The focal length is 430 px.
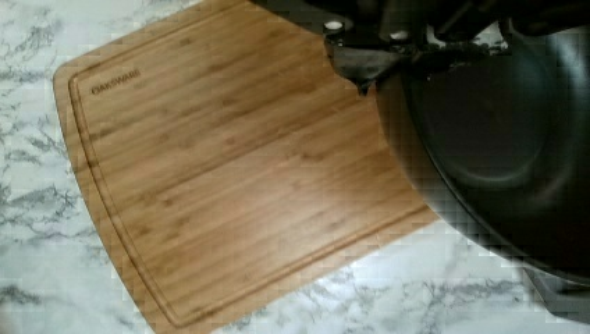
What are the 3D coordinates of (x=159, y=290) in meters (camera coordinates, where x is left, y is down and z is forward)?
(0.132, 0.118, 0.398)

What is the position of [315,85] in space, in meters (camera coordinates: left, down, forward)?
(-0.013, -0.076, 0.421)

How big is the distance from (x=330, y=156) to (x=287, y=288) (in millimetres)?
131

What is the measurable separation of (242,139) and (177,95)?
0.256 ft

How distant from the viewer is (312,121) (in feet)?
1.37

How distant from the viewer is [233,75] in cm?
42.2

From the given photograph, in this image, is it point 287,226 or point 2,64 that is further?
point 2,64

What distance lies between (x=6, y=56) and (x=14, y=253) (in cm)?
20.2

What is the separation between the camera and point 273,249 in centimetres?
40.3

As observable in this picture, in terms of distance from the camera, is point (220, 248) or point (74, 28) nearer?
point (220, 248)

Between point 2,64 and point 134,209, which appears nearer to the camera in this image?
point 134,209

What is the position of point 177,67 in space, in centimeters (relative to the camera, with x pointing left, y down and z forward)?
(12.2, -9.4, 42.4)

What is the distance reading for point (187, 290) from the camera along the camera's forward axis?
399mm

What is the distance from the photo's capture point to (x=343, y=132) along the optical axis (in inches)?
16.34

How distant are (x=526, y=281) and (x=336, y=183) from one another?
0.685ft

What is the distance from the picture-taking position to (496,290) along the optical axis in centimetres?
41.6

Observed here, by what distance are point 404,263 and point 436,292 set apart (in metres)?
0.04

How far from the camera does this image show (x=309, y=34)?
427mm

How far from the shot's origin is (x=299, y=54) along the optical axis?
0.42 m

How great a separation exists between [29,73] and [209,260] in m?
0.27

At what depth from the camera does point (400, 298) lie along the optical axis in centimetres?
41.3
